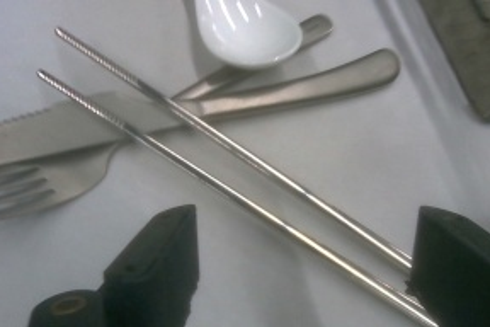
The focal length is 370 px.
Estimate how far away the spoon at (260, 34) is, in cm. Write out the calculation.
Physical span ~ 4.7 cm
Edges: (201, 34), (301, 34)
Span in pixels = 301 - 201 = 100 px
Distance from the camera = focal length * physical span / span in pixels = 370 * 4.7 / 100 = 17.4 cm
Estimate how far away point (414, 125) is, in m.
0.188
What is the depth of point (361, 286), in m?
0.162
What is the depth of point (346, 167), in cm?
17.6
